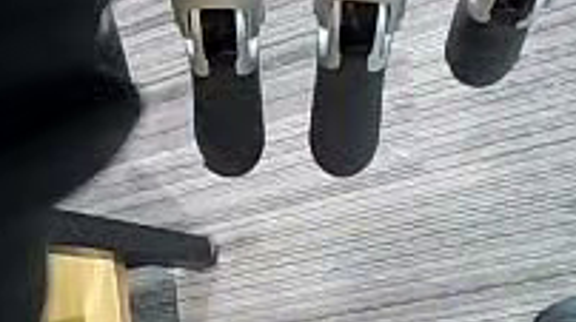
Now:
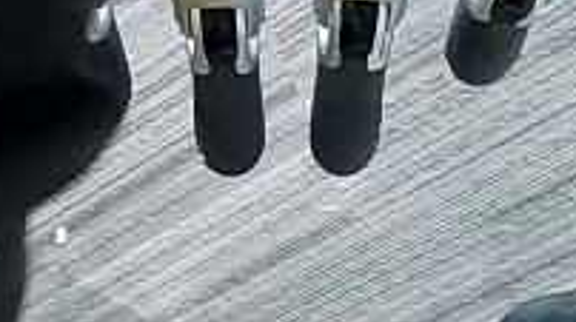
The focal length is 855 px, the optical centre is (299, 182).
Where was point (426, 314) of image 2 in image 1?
[469, 283]
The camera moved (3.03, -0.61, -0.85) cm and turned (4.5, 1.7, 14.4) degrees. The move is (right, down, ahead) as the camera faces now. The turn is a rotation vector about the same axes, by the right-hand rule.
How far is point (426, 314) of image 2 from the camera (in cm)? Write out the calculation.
Same point in image 1: (469, 283)
Lens distortion: small
Corrected for the turn = (469, 283) rotated by (-4.5, -1.7, -14.4) degrees = (473, 308)
Parallax in x = 473 - 426 = 47 px
Pixels from centre = 473 - 299 = 174 px
Depth = (focal length * move right - pixels from centre * move ahead) / parallax = (855 * 3.03 - 174 * (-0.85)) / 47 = (2590.65 - (-147.9)) / 47 = 2738.55 / 47 = 58.3 cm
